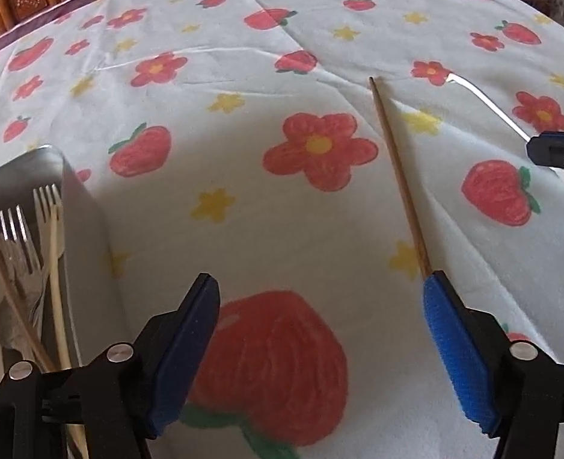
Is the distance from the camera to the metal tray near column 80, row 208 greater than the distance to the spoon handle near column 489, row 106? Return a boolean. False
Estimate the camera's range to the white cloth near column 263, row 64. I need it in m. Around 0.283 m.
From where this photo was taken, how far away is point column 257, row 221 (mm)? Roughly 201 mm from the viewpoint.
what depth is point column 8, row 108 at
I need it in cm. Roughly 31.4 cm.
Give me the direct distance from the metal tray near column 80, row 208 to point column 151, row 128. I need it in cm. Straight line: 10.4 cm.
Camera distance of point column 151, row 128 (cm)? About 25.5 cm from the camera.
